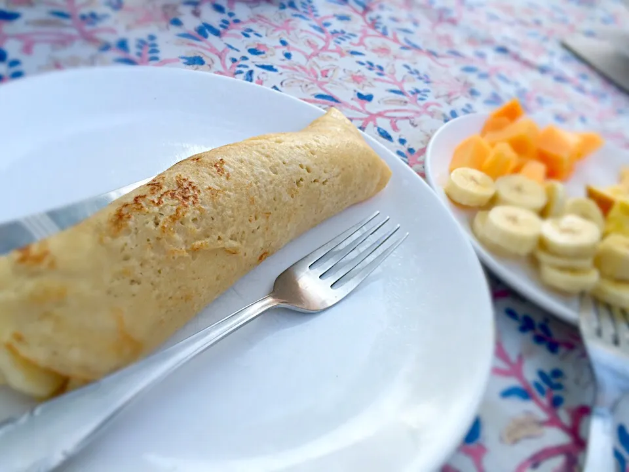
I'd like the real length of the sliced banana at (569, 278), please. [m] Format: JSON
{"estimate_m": 0.03}
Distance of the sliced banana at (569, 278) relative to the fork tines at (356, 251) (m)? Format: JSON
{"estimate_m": 0.10}
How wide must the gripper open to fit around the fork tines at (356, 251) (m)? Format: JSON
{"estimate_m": 0.02}
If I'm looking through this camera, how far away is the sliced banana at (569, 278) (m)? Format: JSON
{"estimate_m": 0.25}
